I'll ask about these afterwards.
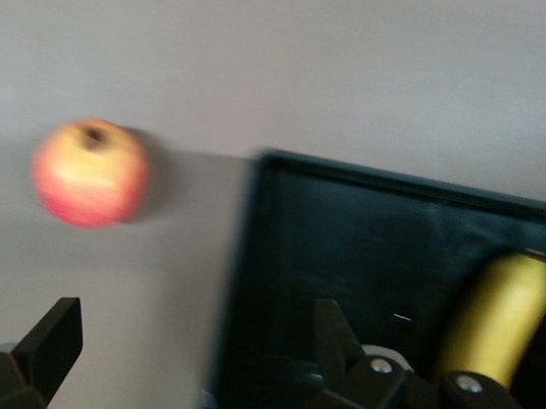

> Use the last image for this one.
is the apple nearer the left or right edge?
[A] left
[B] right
[A] left
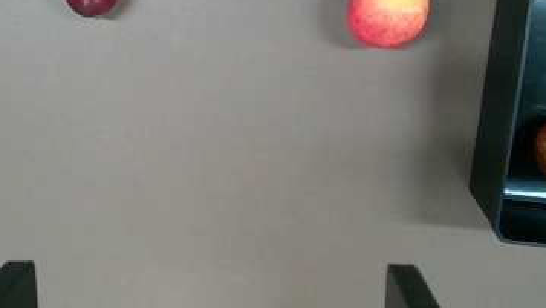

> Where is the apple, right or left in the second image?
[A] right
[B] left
[A] right
